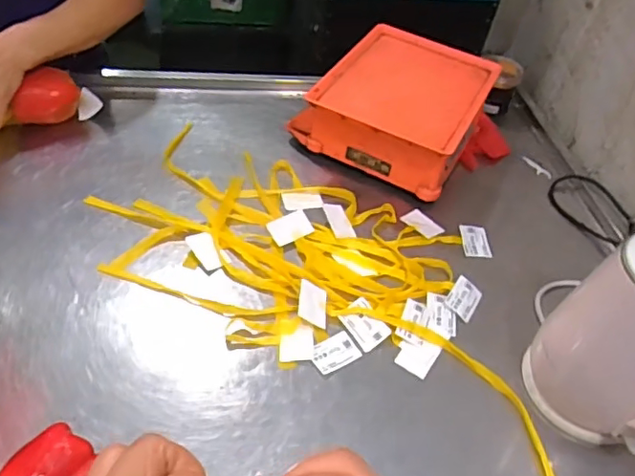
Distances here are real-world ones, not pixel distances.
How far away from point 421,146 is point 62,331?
533 millimetres

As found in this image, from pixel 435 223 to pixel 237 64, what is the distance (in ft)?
4.159

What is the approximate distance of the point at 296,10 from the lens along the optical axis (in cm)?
180.3

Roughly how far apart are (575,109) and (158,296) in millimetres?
825

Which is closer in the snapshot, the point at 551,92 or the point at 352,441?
the point at 352,441

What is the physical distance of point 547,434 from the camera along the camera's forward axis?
618 mm

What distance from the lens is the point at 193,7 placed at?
1.772 m

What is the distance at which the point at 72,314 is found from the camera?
68.0 cm

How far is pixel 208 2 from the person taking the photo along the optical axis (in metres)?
1.771

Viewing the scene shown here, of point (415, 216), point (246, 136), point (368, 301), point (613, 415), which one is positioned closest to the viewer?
point (613, 415)

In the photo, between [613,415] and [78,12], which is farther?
[78,12]

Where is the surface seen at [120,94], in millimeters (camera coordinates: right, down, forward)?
(-365, -266, 1029)

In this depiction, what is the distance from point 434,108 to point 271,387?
0.496 meters

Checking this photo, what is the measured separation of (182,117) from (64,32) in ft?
0.736

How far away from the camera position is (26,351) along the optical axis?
25.11 inches

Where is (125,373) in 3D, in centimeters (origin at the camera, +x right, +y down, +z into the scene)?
(-21.9, 15.4, 63.5)

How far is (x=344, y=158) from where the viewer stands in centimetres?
91.5

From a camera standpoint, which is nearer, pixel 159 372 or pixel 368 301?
pixel 159 372

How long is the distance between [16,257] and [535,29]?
1078mm

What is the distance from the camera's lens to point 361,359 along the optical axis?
26.30 inches

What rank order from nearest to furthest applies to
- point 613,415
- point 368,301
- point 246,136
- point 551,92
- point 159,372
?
point 613,415, point 159,372, point 368,301, point 246,136, point 551,92

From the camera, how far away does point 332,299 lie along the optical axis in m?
0.725

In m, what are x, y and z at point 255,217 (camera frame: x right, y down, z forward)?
(-0.093, -0.031, 0.835)
